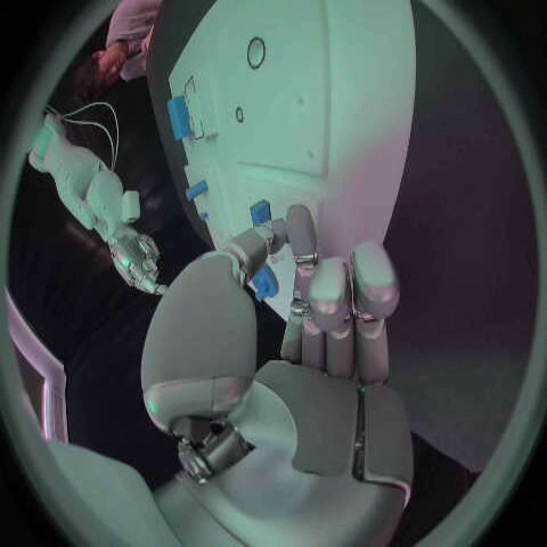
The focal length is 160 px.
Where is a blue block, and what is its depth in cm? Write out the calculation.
Location: (261, 213)
Edges: (250, 214), (271, 210)
Apparent size = sqrt((271 - 250)^2 + (214 - 210)^2) = 21 px
Actual size: about 2.1 cm
Distance = focal length * actual size / apparent size = 160 * 2.1 / 21 = 16.0 cm
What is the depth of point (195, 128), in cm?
15.6
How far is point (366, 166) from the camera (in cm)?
7.6
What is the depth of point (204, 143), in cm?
18.9
